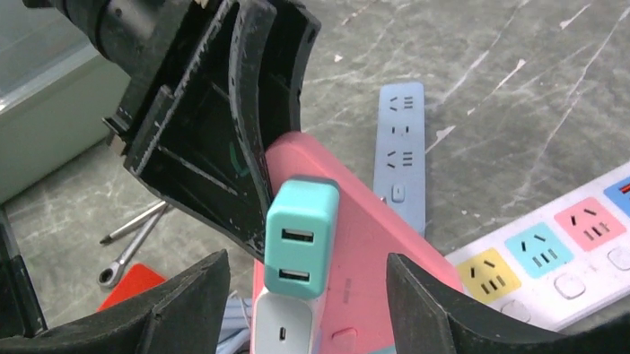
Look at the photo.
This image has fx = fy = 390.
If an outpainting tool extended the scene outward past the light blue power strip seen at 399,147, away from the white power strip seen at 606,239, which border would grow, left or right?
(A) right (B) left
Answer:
B
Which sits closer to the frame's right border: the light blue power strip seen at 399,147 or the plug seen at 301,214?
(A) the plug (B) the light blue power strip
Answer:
B
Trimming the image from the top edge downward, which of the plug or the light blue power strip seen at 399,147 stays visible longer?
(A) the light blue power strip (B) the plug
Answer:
B
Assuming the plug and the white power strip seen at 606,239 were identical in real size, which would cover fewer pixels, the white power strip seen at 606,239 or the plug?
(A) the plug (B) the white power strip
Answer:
B
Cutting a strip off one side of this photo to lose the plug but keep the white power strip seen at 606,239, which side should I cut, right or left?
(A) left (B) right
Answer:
A
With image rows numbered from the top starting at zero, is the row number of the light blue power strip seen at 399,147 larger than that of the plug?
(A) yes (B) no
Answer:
B
